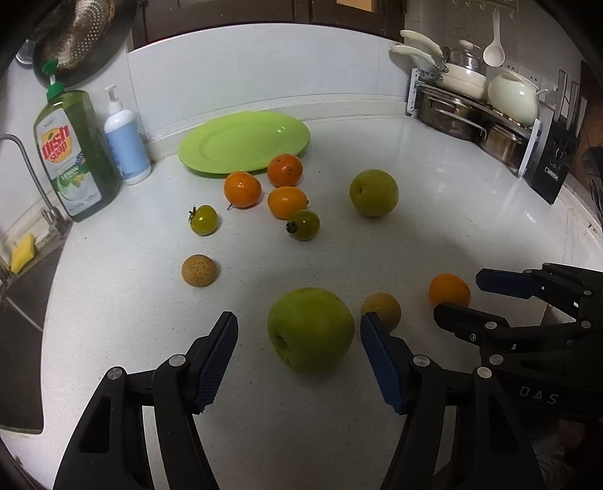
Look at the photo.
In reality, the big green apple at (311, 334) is 45 millimeters wide.
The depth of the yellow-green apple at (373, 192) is 202 millimeters.
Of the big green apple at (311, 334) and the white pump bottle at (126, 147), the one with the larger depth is the white pump bottle.
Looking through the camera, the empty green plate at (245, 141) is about 356 millimeters away.
